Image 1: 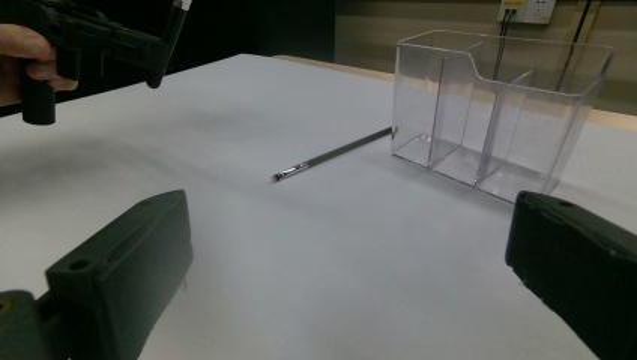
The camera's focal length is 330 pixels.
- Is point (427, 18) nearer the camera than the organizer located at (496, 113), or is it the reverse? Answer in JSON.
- {"answer": "organizer located at (496, 113)"}
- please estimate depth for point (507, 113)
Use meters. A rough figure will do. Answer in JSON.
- {"answer_m": 0.21}
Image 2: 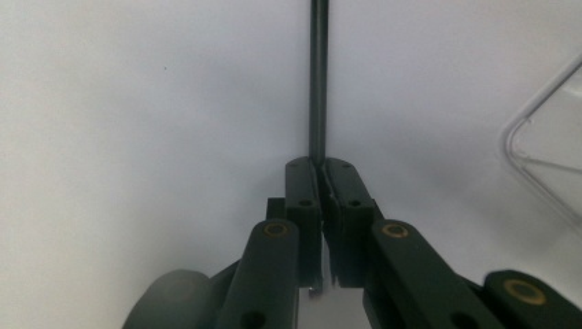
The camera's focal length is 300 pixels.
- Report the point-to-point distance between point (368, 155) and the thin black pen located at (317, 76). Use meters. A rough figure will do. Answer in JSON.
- {"answer_m": 0.03}
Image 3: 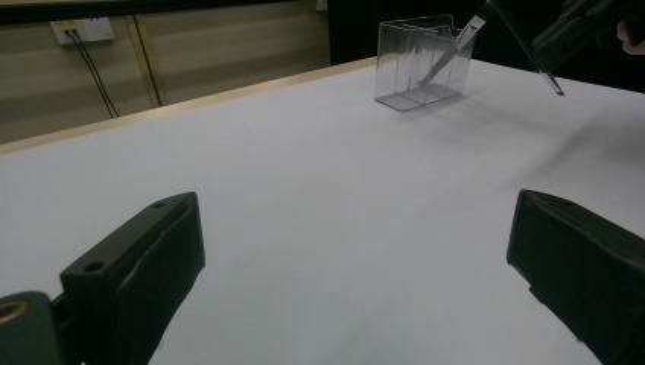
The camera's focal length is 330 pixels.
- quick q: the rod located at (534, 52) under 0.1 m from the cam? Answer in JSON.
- {"answer": false}
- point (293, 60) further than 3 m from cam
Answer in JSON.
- {"answer": false}
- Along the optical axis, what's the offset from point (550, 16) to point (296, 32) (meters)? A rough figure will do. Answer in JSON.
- {"answer_m": 0.94}
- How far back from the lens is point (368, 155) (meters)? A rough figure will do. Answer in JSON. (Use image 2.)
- {"answer_m": 0.11}
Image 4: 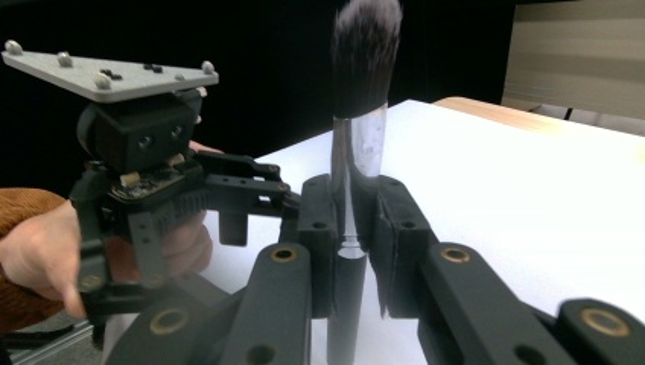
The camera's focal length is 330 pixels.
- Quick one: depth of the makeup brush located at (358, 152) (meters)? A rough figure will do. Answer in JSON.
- {"answer_m": 0.08}
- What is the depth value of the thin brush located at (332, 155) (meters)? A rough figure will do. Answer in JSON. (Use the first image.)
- {"answer_m": 0.31}
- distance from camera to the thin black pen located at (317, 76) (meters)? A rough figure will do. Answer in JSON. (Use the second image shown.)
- {"answer_m": 0.10}
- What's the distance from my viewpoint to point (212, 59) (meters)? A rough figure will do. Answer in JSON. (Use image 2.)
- {"answer_m": 0.10}
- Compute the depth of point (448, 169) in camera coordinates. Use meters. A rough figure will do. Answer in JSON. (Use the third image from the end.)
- {"answer_m": 0.11}
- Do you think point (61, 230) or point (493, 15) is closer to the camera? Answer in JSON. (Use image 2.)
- {"answer": "point (493, 15)"}
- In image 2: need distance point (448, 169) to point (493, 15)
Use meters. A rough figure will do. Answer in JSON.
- {"answer_m": 0.05}
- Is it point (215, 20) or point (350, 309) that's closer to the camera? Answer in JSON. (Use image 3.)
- {"answer": "point (350, 309)"}
